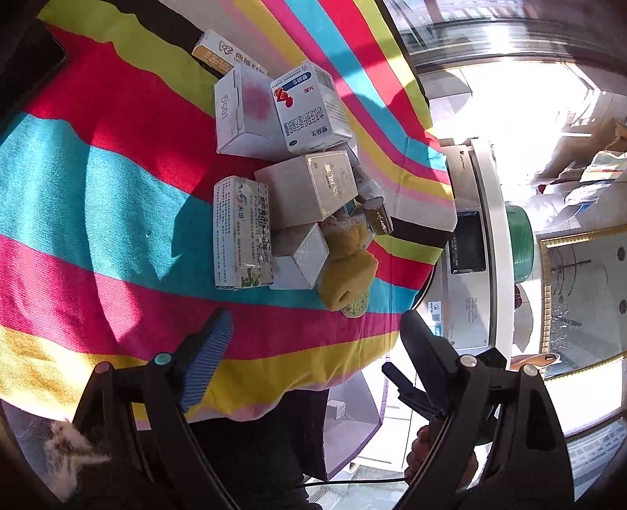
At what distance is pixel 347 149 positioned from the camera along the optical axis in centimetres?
27.2

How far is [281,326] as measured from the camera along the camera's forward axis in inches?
7.92

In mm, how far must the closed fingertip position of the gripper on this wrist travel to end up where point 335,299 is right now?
102

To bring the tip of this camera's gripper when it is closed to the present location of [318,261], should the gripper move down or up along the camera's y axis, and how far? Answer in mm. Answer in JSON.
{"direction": "up", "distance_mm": 24}

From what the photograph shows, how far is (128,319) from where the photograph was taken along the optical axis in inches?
3.80

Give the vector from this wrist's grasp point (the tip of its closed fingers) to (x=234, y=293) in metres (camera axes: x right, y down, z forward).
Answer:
(-0.058, -0.002, 0.034)

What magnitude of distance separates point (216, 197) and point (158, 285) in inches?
2.79

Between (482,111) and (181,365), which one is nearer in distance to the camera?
(181,365)

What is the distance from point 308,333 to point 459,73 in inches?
27.89

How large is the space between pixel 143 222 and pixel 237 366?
117mm

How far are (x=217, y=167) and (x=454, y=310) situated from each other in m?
0.62

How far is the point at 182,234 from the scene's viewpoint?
0.439 feet

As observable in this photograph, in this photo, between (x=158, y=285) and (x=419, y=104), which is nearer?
(x=158, y=285)

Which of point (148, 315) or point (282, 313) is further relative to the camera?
point (282, 313)

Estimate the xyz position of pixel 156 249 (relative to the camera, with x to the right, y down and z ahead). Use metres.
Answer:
(-0.092, 0.001, 0.118)

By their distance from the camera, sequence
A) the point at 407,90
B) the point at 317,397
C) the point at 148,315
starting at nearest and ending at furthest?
the point at 148,315 < the point at 317,397 < the point at 407,90

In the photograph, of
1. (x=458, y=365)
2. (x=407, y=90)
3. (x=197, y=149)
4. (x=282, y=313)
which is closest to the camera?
(x=458, y=365)

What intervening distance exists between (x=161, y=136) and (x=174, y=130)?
11 millimetres

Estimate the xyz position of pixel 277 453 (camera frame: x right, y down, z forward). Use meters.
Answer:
(-0.054, 0.284, 0.241)

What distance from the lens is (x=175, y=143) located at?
12.9cm

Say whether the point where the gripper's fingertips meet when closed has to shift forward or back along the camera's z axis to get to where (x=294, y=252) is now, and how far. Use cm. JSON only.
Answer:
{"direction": "forward", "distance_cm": 3.7}

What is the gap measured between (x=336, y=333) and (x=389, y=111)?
0.48m

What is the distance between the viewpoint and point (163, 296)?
0.387 ft

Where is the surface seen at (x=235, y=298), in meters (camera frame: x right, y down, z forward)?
(-0.058, 0.037, 0.164)

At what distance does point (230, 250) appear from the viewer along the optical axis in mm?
144

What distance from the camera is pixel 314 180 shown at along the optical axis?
0.569 ft

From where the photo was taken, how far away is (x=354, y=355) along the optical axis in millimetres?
316
